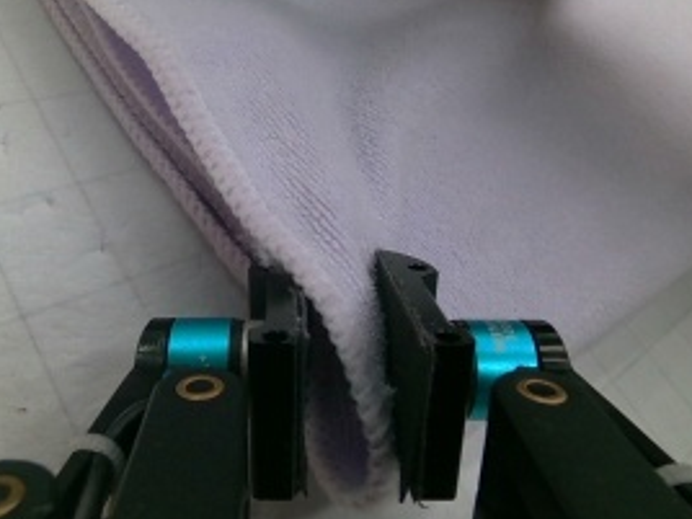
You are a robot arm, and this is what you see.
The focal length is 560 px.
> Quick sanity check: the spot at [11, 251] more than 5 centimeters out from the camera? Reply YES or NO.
YES
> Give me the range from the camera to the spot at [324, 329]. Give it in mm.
89 millimeters
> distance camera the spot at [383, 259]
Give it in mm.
99 millimeters
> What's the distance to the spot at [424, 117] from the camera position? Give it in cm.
17.0 centimeters
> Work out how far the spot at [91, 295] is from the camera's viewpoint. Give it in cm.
9.9 centimeters
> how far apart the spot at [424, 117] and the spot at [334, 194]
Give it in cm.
7.2 centimeters
